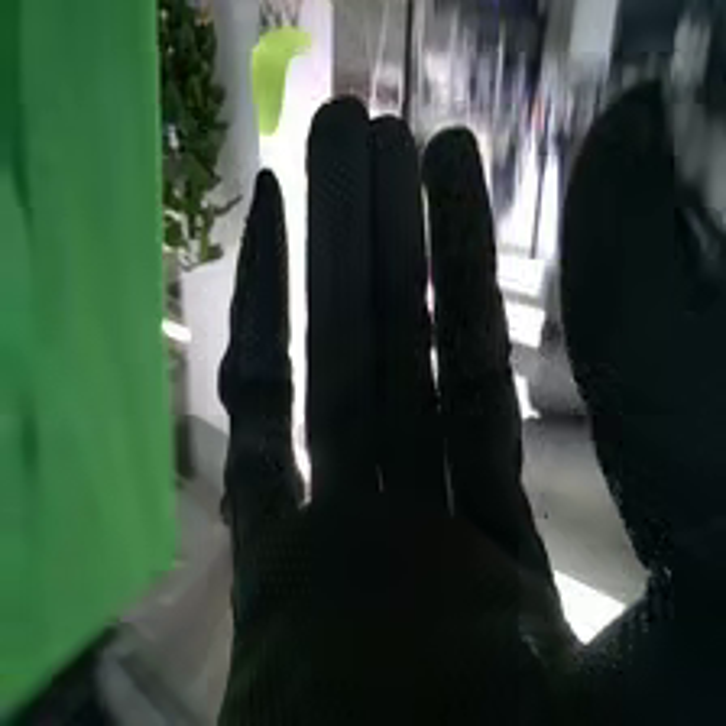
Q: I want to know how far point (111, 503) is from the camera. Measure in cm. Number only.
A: 113.6
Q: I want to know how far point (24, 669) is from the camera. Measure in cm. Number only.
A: 103.1
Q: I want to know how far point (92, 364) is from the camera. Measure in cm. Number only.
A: 103.5
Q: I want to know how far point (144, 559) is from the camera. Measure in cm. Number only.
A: 124.5
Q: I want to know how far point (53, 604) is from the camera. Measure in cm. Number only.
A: 105.7
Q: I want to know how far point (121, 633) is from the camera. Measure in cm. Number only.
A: 234.5
